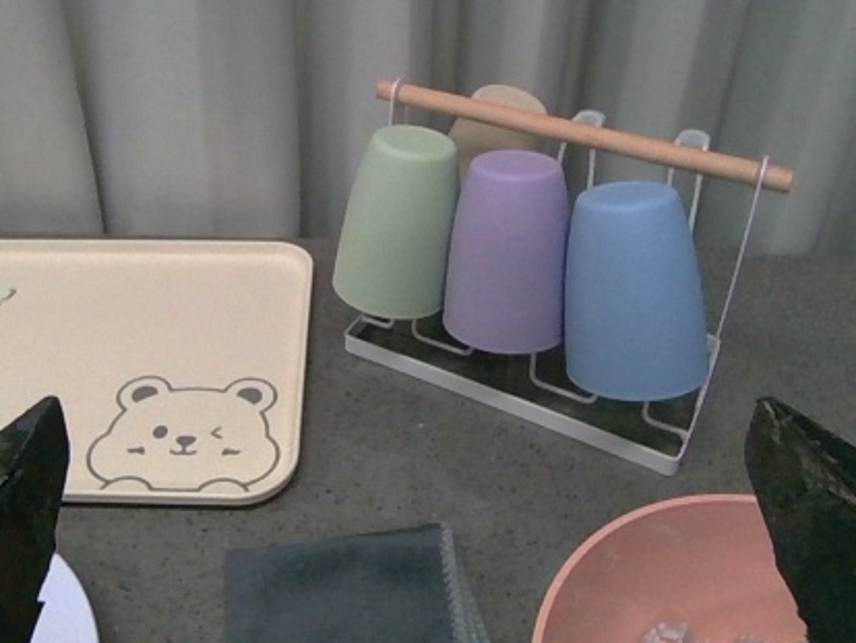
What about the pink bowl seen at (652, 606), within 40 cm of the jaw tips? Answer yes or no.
Yes.
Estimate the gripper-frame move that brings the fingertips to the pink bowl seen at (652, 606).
13 cm right, then 24 cm down, then 15 cm forward.
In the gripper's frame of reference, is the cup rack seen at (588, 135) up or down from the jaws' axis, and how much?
12 cm down.
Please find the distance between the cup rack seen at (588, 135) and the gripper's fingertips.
Roughly 42 cm.
